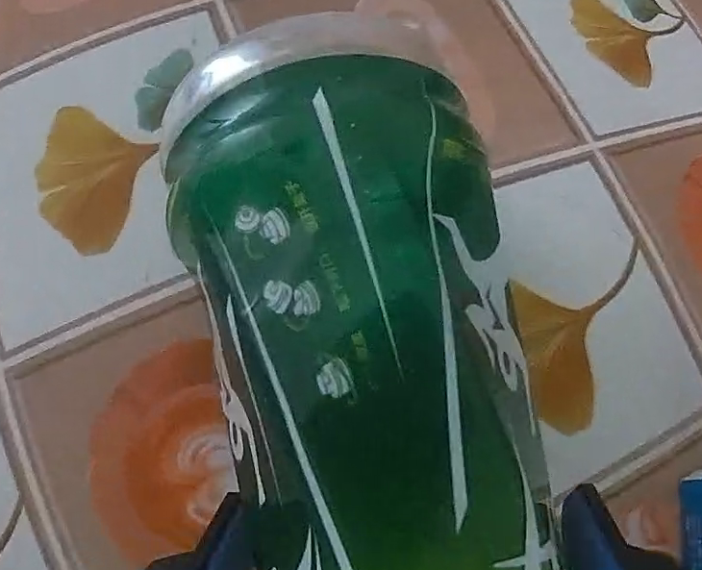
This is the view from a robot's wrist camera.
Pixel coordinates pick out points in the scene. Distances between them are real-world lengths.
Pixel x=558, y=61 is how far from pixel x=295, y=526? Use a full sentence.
The distance from pixel x=295, y=526 to pixel x=558, y=61 is 18.8 cm.
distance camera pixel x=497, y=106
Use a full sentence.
The estimated depth of pixel x=497, y=106 from the camera is 19.2 cm.
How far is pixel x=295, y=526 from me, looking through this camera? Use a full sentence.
Seen from the camera, pixel x=295, y=526 lies at a depth of 9.1 cm.
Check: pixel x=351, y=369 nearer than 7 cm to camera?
No
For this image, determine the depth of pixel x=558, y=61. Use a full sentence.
Looking through the camera, pixel x=558, y=61 is about 20.3 cm away.
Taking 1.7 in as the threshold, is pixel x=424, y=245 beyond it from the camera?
Yes
